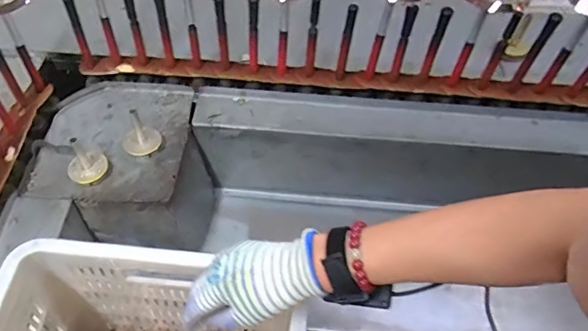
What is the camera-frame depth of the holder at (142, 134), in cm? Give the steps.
Edges: (135, 109), (136, 157)
Real span across the view ≈ 7.8 cm
Apparent span = √((136 - 135)² + (157 - 109)²) = 48 px
Focal length ≈ 470 px
Distance = focal length × real span / apparent span = 470 × 7.8 / 48 = 76.4 cm
